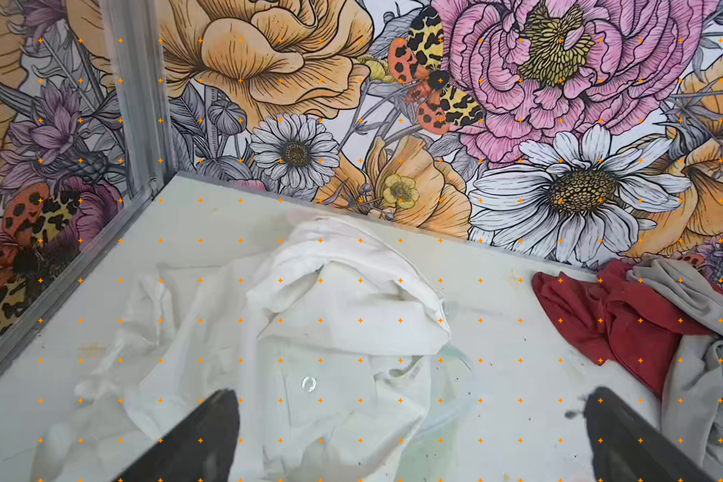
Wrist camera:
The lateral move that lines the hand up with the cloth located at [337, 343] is 5.7 cm left.
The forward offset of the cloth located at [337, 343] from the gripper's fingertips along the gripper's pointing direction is 14.4 cm.
